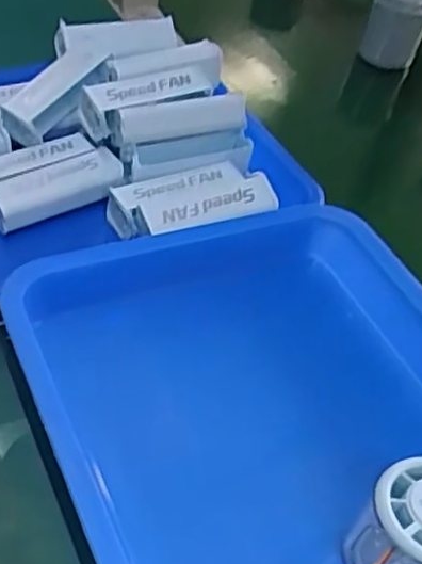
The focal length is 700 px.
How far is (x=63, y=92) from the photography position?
558 mm

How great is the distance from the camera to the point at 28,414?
399 mm

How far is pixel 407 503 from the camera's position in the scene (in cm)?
32.6

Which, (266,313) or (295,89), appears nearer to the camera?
(266,313)

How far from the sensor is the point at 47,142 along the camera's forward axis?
54.4 cm

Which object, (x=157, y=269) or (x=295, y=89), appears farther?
(x=295, y=89)

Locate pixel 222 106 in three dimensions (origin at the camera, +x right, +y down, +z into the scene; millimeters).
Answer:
(5, -129, 565)

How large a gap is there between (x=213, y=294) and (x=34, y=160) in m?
0.17

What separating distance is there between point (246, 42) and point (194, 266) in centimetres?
56.0

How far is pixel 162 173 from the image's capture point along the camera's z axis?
1.765ft

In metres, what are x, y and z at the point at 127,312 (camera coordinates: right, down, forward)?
(-0.058, 0.022, 0.477)

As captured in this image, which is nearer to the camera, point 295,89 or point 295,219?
point 295,219

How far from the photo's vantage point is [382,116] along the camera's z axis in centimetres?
84.4

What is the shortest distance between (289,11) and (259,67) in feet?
0.32

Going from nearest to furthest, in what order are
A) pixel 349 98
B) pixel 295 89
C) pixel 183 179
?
1. pixel 183 179
2. pixel 349 98
3. pixel 295 89

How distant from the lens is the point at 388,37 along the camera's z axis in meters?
0.76

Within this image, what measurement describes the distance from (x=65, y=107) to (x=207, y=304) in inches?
7.74

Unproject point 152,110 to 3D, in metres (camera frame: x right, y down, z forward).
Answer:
(-0.046, -0.124, 0.548)

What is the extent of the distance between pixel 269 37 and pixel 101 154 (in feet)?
1.60

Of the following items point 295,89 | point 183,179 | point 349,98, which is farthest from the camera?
point 295,89

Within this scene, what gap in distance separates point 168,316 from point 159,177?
11.0 centimetres

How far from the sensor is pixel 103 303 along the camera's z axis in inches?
18.36

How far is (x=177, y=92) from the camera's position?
1.853ft
